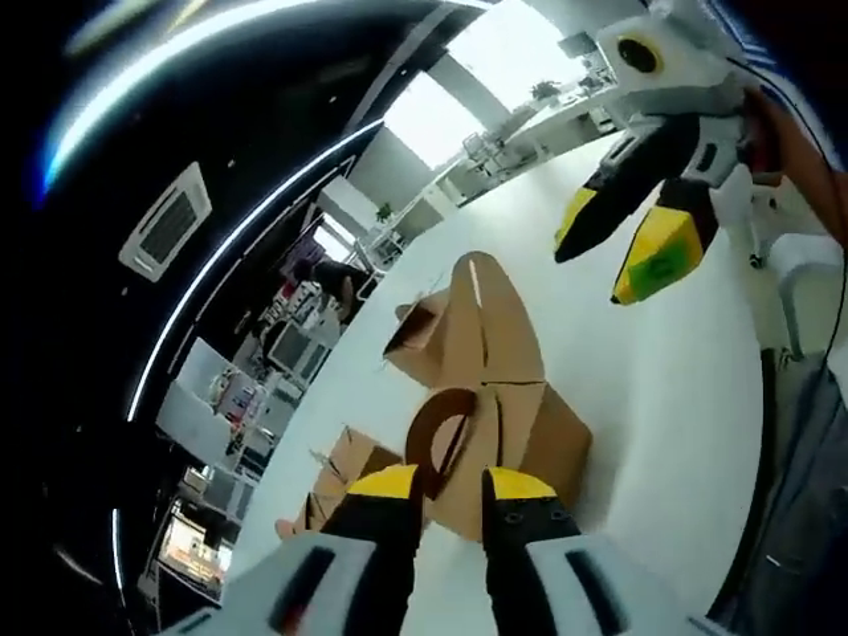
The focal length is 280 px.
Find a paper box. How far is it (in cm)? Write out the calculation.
Pixel: (493, 414)
Edges: (407, 439), (542, 368)
Size in pixels = sqrt((542 - 407)**2 + (439 - 368)**2) = 153 px
Real size ~ 8.5 cm
Distance = focal length * real size / size in pixels = 280 * 8.5 / 153 = 15.6 cm
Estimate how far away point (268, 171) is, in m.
2.56
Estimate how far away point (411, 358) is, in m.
0.31
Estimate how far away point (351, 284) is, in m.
2.28
